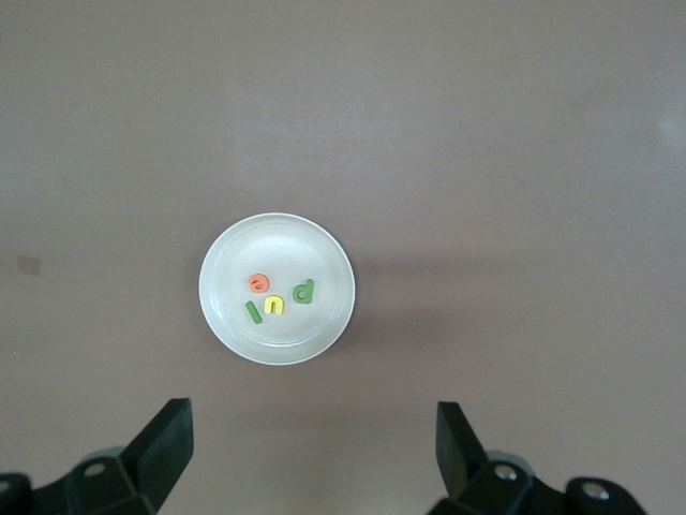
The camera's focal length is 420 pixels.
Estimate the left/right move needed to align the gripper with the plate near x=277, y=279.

My estimate is 75 millimetres left.

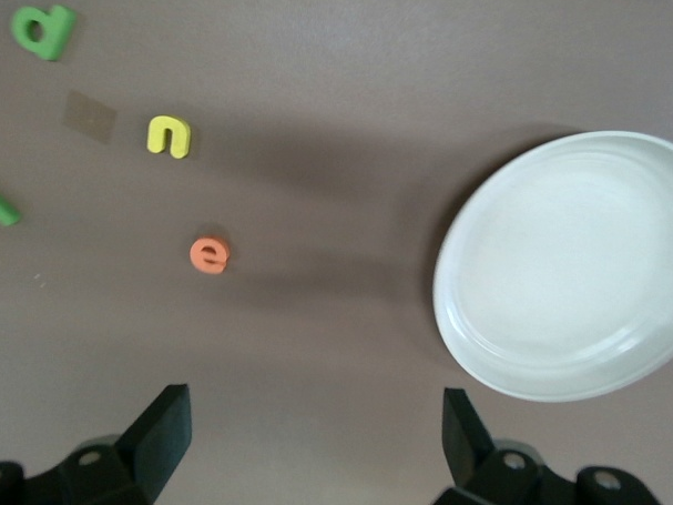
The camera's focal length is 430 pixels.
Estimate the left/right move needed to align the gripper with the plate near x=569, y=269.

My estimate is 170 millimetres right.

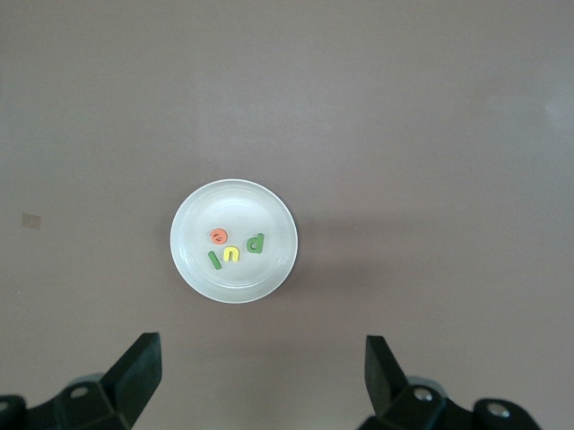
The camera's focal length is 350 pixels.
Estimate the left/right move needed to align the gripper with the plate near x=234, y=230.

My estimate is 73 millimetres left.

